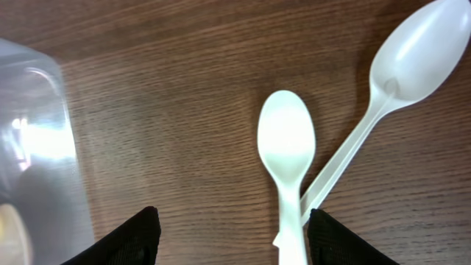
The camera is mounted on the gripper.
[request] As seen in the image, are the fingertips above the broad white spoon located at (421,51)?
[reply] No
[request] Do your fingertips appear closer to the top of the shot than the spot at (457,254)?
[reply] Yes
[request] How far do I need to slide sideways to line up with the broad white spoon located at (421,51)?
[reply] 10.6 cm to the right
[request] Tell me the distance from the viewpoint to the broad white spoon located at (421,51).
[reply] About 13.4 cm
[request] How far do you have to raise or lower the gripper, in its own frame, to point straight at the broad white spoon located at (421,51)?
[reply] 5.7 cm up
